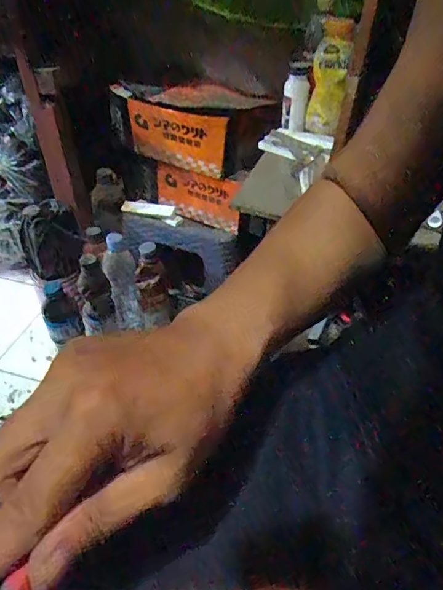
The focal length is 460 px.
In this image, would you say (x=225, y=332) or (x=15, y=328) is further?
(x=15, y=328)

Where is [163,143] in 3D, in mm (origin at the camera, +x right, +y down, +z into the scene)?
(-105, -274, 837)

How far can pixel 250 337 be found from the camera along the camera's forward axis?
0.836ft

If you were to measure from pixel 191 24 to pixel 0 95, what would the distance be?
0.362 meters

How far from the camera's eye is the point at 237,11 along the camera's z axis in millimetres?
787

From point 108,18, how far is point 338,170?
1.557 ft

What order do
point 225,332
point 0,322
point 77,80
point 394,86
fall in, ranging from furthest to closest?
point 0,322
point 77,80
point 394,86
point 225,332

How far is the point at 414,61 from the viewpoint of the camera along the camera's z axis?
30.9 cm

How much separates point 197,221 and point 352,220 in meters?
0.571

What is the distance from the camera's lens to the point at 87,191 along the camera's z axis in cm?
100.0

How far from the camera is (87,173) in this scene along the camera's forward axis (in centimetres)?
97.1

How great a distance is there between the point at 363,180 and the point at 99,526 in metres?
0.290

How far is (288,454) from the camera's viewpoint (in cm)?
29.2

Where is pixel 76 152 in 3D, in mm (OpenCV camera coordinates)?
(-286, -282, 913)

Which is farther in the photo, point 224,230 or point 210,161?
point 224,230

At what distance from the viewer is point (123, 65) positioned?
0.823 m

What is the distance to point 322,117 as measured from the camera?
0.701 meters

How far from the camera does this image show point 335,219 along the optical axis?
1.165 feet

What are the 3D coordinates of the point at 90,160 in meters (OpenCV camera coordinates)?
(-0.271, -0.277, 0.955)

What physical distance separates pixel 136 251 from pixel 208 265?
0.476 ft

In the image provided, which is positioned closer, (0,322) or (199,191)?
(199,191)

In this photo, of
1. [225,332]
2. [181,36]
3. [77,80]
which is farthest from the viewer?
[181,36]

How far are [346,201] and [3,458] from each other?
28.3 cm
